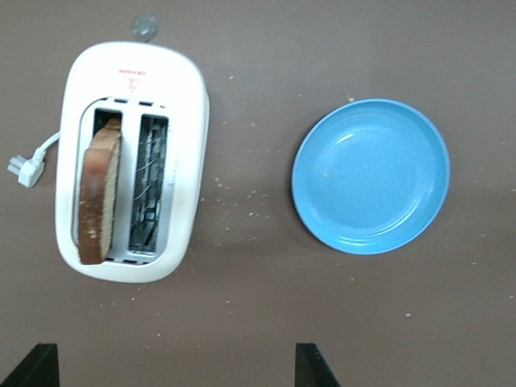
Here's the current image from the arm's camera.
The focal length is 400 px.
Question: Relative to my gripper, is the blue plate located at (x=371, y=172) on the left or the right? Reply in plain English.
Answer: Hmm, right.

Question: What two moves in the plane normal to the approach direction would put the TCP in line with the bread slice located at (x=102, y=156)? Reply in plain English.
Answer: The move is 6.5cm to the left and 8.2cm up.

Question: How far forward must the end effector still travel before its fingertips come level with the blue plate located at (x=371, y=172)? Reply in plain English.
Answer: About 36.2cm, forward only.

Question: Compute the distance along the gripper's forward axis from the finger tips to the bread slice located at (x=102, y=156). Reply in plain English.
Answer: About 14.2cm along the axis.

